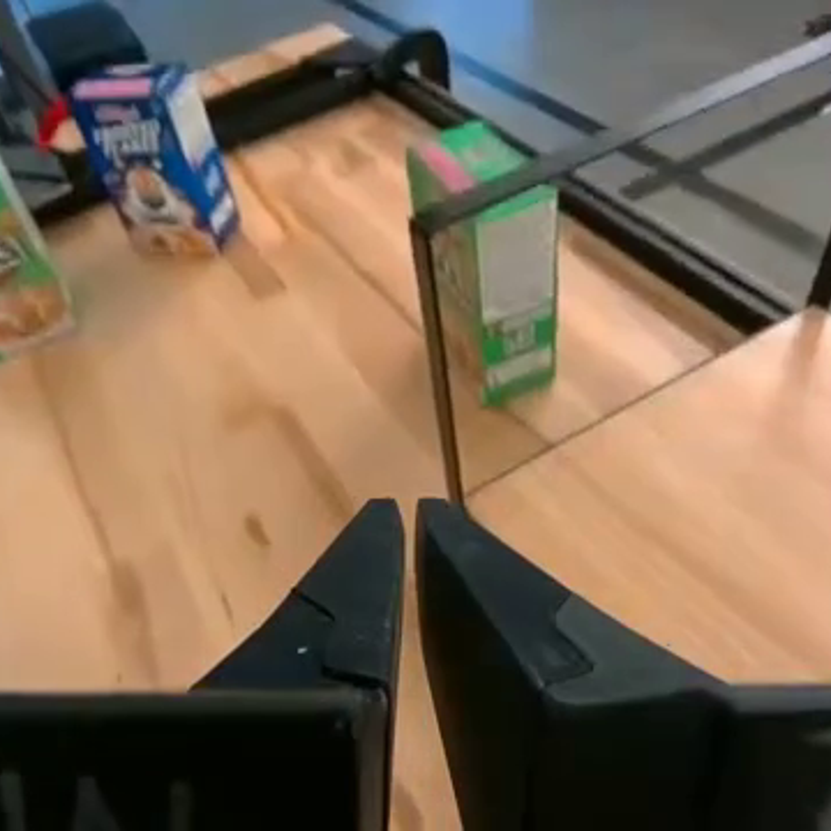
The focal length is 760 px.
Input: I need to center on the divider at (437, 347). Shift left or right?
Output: Right.
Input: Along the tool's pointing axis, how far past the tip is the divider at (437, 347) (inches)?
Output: ~5.3 inches.
